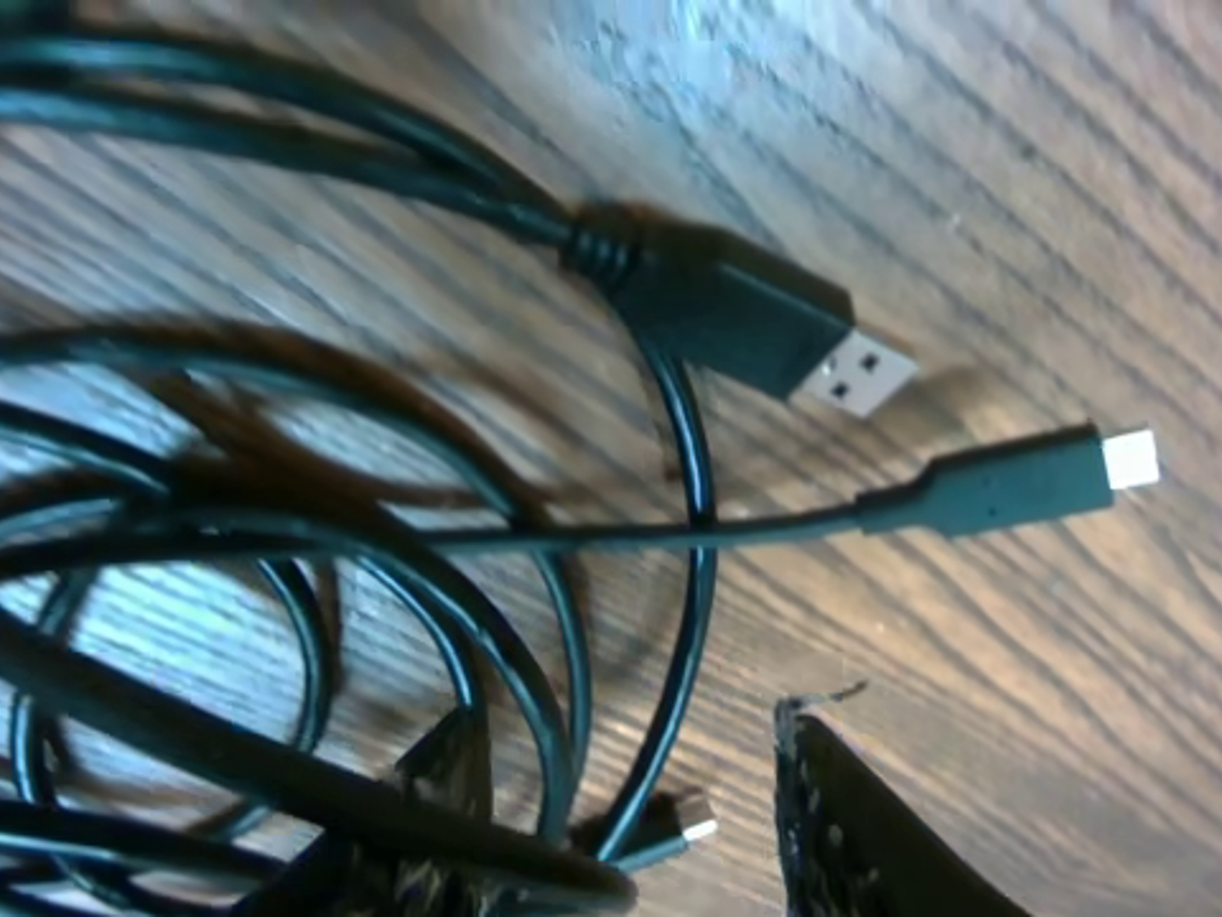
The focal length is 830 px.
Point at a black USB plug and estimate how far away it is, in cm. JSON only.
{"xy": [716, 301], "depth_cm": 11.5}
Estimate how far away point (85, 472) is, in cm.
11.5
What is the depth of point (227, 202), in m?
0.10
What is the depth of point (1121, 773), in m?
0.19
